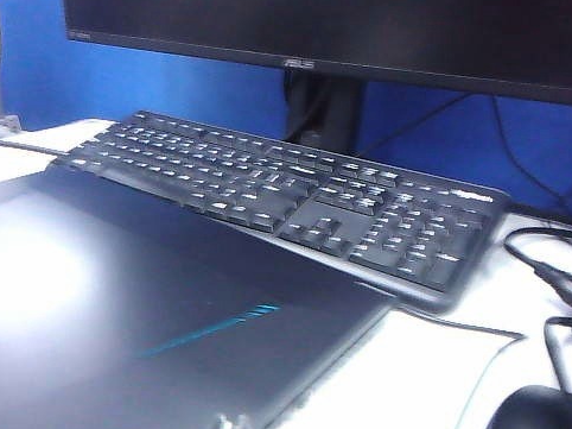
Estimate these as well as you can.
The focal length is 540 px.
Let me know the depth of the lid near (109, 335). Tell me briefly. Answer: About 28.5 cm.
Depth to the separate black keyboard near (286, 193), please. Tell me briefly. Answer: 48.0 cm.
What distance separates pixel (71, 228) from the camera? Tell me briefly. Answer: Looks like 39.8 cm.
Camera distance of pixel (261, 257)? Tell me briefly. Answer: It's roughly 37.6 cm from the lens.
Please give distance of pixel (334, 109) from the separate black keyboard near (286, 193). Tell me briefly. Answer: Estimated: 11.6 cm.
